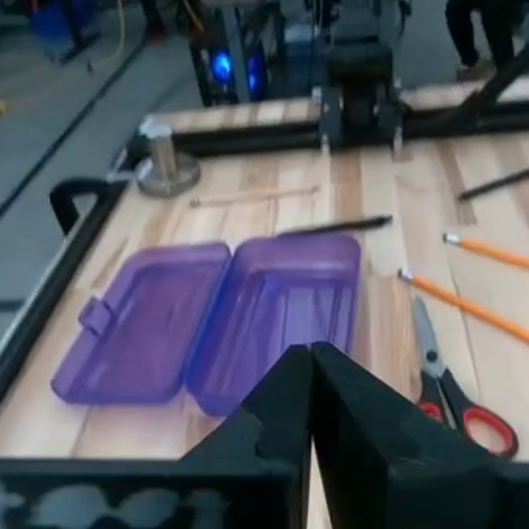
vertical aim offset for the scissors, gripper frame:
Down by 0.18 m
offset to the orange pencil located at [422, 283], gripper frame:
Right by 0.15 m, down by 0.13 m, forward by 0.39 m
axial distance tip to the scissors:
0.26 m
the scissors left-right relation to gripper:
Right
